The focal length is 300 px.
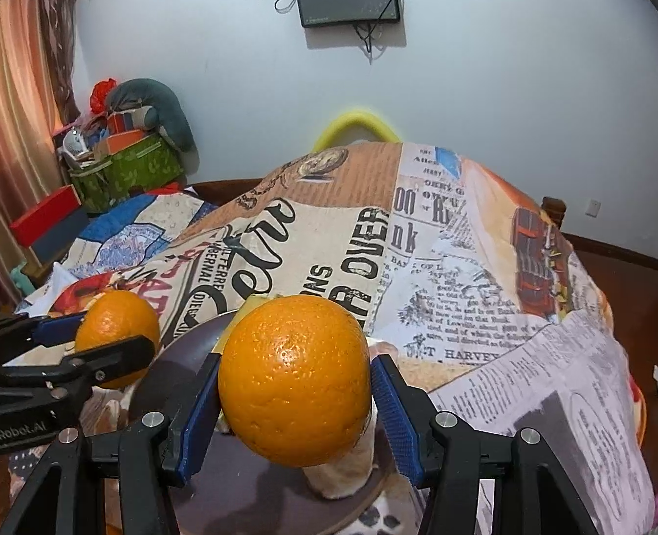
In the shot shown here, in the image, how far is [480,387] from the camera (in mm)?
189

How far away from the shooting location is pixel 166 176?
1425mm

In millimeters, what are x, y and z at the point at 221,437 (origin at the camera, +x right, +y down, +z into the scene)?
(-70, 114, 172)

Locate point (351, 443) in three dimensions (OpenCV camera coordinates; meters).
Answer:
(0.009, 0.060, 0.091)

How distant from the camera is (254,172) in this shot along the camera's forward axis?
1512 millimetres

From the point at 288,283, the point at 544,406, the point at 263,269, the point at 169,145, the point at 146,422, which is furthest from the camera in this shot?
the point at 169,145

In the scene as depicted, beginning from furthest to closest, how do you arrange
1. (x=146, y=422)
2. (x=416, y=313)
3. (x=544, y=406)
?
1. (x=416, y=313)
2. (x=544, y=406)
3. (x=146, y=422)

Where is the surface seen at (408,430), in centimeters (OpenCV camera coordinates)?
(2.2, 4.2, 6.9)

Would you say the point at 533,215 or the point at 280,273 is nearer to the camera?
the point at 280,273

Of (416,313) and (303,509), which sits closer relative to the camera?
(303,509)

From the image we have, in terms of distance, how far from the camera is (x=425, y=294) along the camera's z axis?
0.949ft

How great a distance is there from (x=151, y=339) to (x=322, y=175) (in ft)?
1.256

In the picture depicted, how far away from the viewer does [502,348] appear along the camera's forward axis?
0.220 m

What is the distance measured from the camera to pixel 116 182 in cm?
116.3

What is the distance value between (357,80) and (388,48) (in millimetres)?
205

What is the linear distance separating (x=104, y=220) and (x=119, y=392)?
84.2 cm

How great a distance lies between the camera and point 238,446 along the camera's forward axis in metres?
0.167

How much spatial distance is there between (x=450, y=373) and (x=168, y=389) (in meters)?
0.214

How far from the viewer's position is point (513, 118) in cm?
101.3

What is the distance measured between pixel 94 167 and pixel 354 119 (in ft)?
4.207

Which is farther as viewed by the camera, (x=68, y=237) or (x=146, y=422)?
(x=68, y=237)

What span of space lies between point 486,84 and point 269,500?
140.9 centimetres

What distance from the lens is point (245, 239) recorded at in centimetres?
36.4
